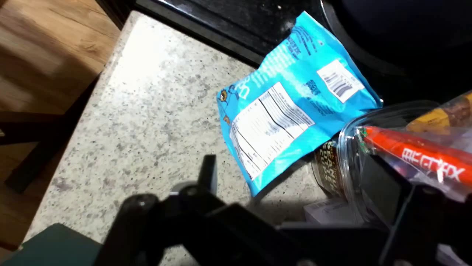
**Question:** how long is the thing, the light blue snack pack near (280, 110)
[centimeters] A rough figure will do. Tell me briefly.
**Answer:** It comes to about 15 centimeters.

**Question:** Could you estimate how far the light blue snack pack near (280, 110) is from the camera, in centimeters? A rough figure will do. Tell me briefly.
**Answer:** 27 centimeters from the camera.

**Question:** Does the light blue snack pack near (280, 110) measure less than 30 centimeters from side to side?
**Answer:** yep

